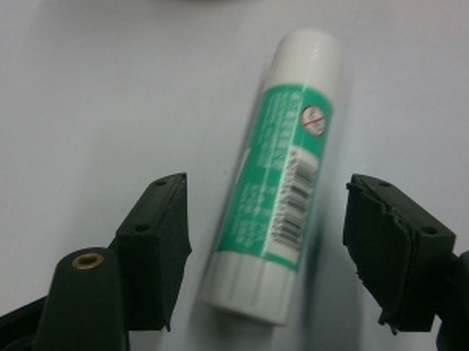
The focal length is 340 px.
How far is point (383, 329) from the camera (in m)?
0.101
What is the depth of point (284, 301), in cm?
9.3
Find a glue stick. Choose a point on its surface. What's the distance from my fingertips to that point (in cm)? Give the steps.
Where the fingertips would meet: pixel (265, 211), depth ≈ 11.4 cm
Glue stick: pixel (255, 257), depth ≈ 9.1 cm
Ahead = object depth - fingertip depth = 9.1 - 11.4 = -2.3 cm
Right of the fingertips ≈ -0.4 cm
Down from the fingertips ≈ 1.1 cm
Total distance = √(ahead² + right² + down²) = √((-2.3)² + (-0.4)² + 1.1²) = 2.6 cm
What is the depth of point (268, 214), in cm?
9.5
